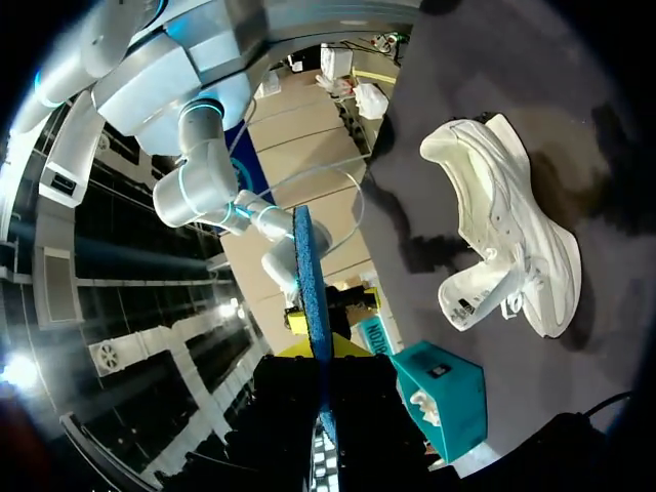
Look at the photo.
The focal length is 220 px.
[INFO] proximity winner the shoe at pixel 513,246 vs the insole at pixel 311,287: The insole.
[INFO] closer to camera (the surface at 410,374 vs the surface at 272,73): The surface at 410,374.
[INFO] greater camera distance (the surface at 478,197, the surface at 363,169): The surface at 363,169.
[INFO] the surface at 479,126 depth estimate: 16.5 cm.
